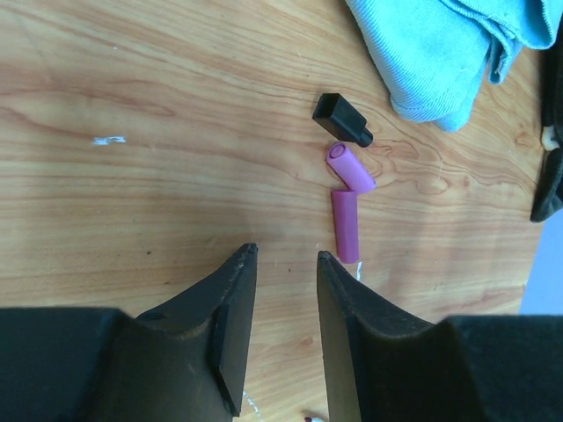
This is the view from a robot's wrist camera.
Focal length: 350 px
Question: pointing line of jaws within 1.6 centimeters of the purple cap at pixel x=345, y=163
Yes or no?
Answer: no

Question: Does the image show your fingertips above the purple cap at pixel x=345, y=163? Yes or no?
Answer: no

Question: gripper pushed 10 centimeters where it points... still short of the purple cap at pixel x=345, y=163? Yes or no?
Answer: no

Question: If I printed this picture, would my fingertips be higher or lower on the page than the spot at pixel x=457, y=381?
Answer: higher

